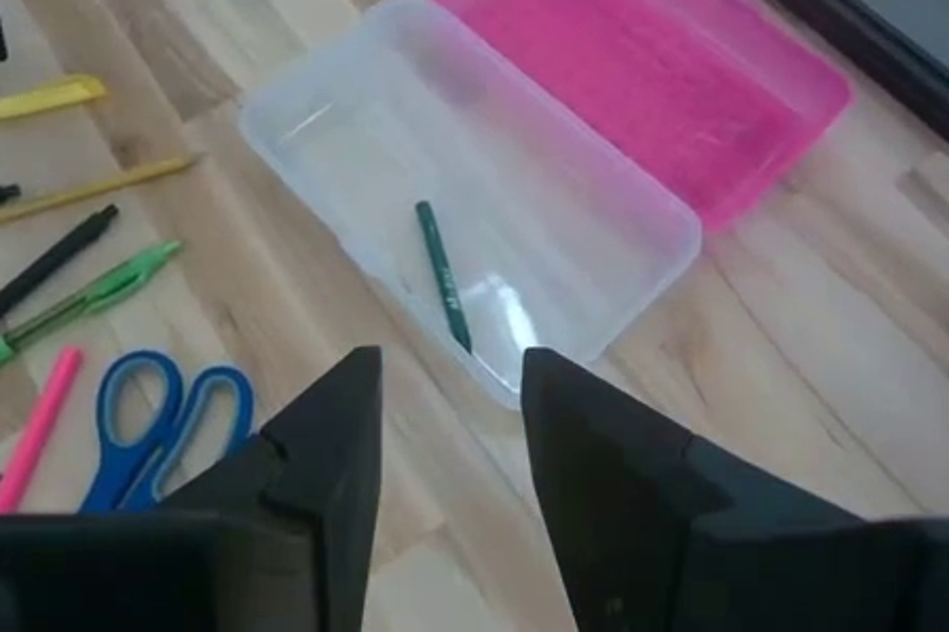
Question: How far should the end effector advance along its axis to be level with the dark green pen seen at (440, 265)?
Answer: About 9.2 in.

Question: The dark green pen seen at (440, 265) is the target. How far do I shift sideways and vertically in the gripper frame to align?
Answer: Right by 0.6 in, down by 2.9 in.

